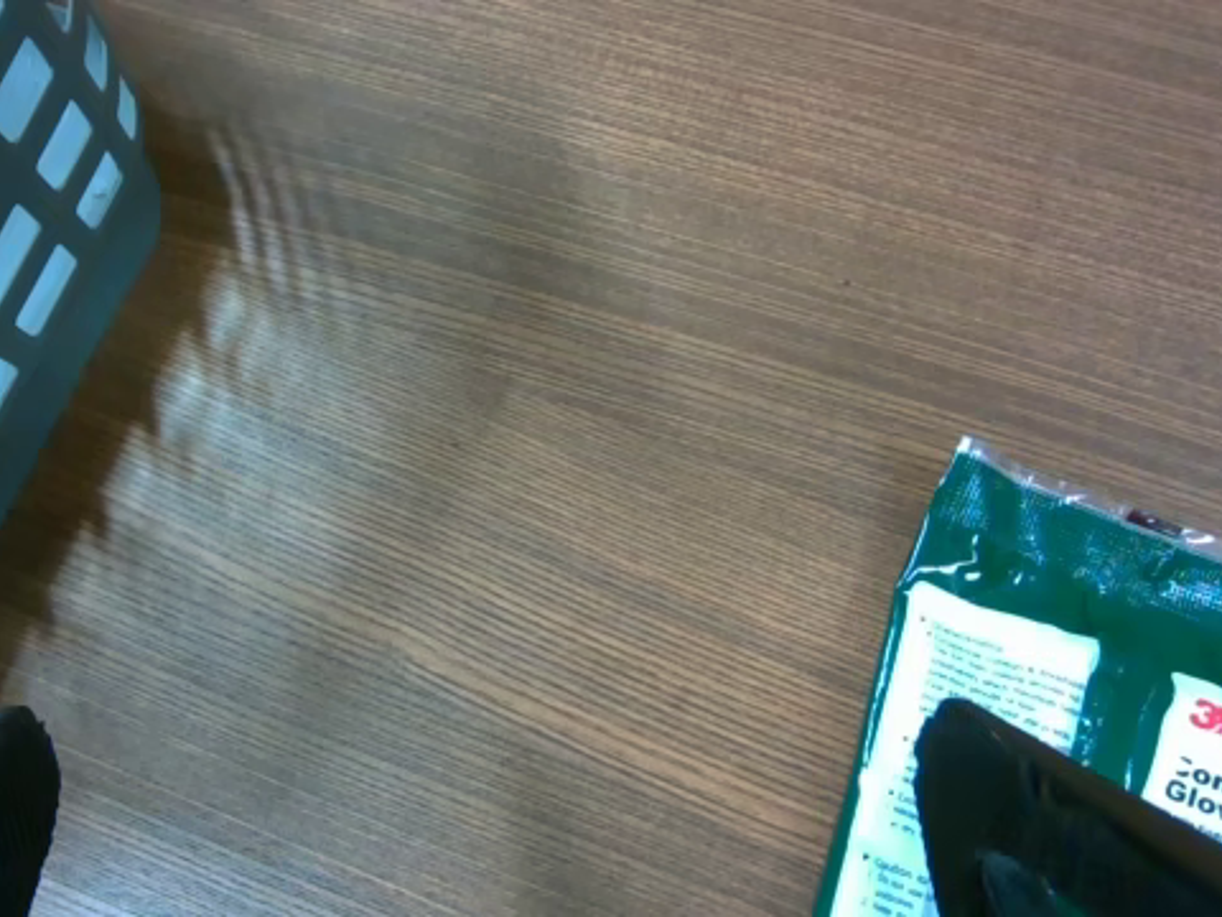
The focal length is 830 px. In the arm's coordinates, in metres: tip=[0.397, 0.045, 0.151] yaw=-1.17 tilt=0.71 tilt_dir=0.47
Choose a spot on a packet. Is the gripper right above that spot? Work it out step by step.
Packet: pixel (1088, 620)
Spot straight below the gripper: (521, 703)
Gap right in the picture ≈ 0.163 m
Gap up in the picture ≈ 0.024 m
Picture right, in the arm's axes = (cos(yaw), sin(yaw)) = (cos(-1.17), sin(-1.17)) = (0.390, -0.921)
Picture up, in the arm's axes = (-sin(yaw), cos(yaw)) = (0.921, 0.390)
Move = gap right × picture right + gap up × picture up = 0.163 × (0.390, -0.921) + 0.024 × (0.921, 0.390) = (0.086, -0.141) m
Goal = tip + move = (0.397, 0.045) + (0.086, -0.141) = (0.483, -0.096) m
Length of the move = √(0.086² + (-0.141)²) = 0.165 m
Lined up (within 0.02 m)? 0.165 ≥ 0.02, so no
